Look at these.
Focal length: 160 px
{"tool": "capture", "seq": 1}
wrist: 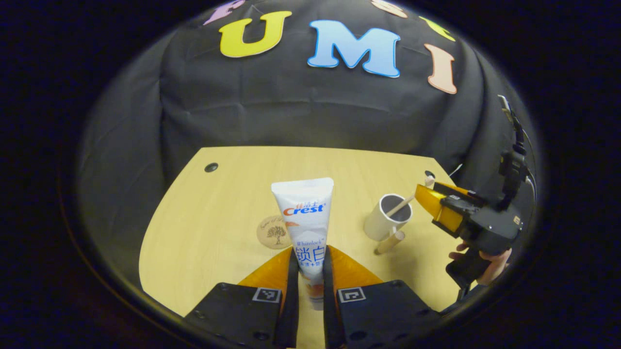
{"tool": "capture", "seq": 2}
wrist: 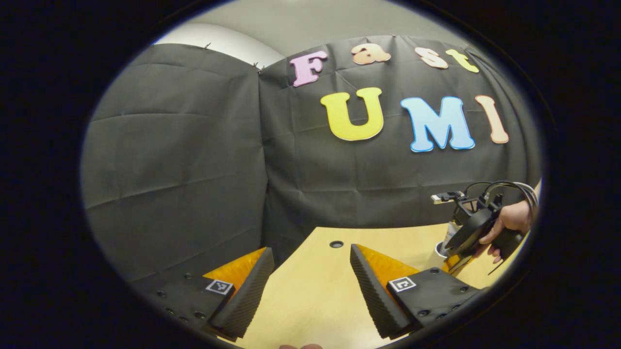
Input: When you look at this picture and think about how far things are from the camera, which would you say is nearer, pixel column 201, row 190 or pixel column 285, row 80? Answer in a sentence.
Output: Between pixel column 285, row 80 and pixel column 201, row 190, the nearer to the camera turns out to be pixel column 201, row 190.
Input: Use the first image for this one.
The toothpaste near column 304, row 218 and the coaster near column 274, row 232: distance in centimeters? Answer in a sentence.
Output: The direct distance between the toothpaste near column 304, row 218 and the coaster near column 274, row 232 works out to 29.6 cm.
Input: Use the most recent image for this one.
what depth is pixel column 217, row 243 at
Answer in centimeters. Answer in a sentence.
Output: Seen from the camera, pixel column 217, row 243 lies at a depth of 76.4 cm.
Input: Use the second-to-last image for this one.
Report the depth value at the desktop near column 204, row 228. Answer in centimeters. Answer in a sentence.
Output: The desktop near column 204, row 228 appears at a camera distance of 32.2 cm.
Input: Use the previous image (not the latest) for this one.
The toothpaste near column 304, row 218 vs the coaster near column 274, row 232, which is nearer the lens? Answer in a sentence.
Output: Between the toothpaste near column 304, row 218 and the coaster near column 274, row 232, the lens is nearest to the toothpaste.
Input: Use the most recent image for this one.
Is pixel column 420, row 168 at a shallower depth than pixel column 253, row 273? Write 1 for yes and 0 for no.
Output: 0
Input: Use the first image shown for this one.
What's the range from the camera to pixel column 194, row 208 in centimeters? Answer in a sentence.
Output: Relative to the camera, pixel column 194, row 208 sits at a depth of 36.8 cm.
